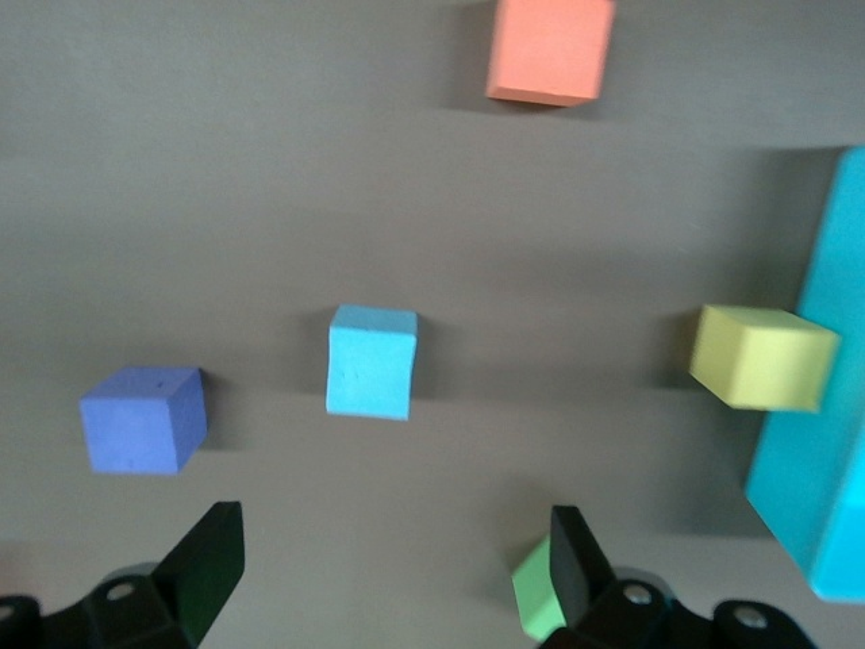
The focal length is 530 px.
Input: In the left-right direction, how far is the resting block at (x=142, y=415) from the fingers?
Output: 19.4cm to the left
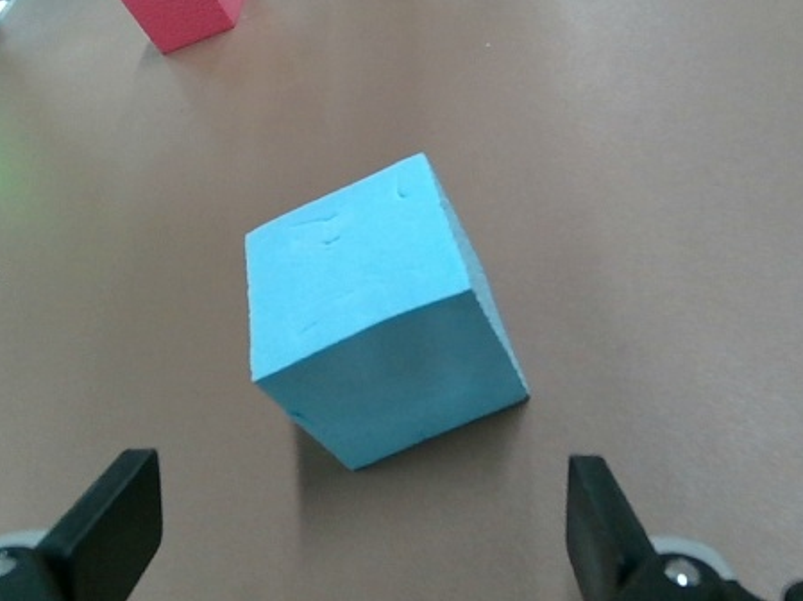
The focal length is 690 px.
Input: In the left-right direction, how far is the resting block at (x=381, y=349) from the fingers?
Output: 0.2cm to the right
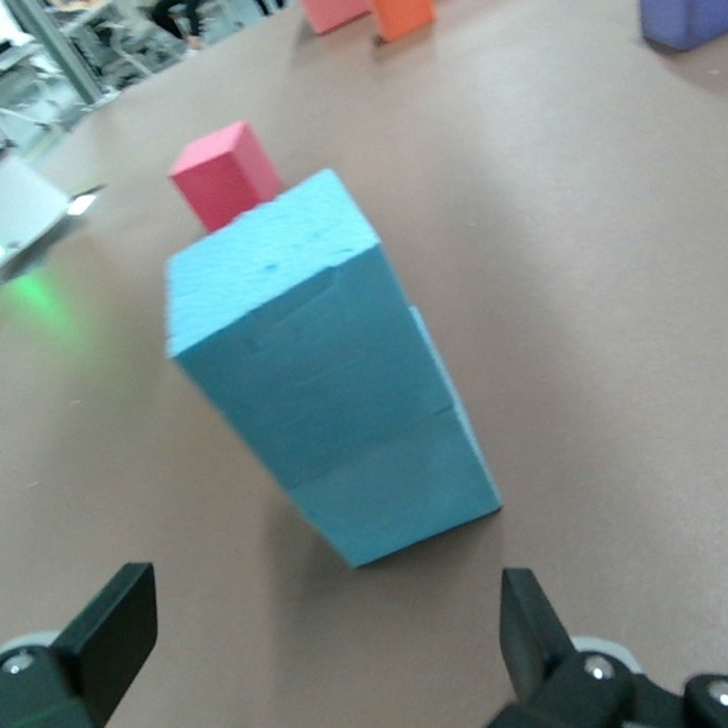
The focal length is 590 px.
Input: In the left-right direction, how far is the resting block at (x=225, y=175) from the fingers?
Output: 10.3cm to the left
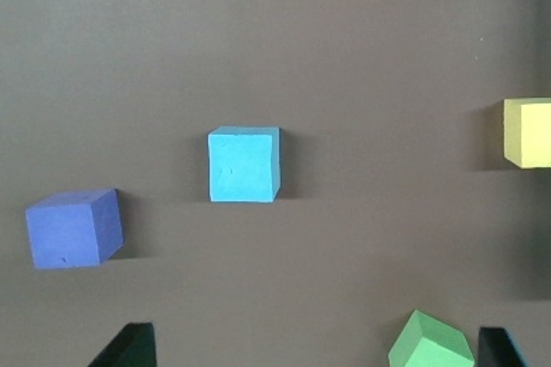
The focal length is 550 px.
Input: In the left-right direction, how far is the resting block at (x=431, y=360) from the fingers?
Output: 8.6cm to the right
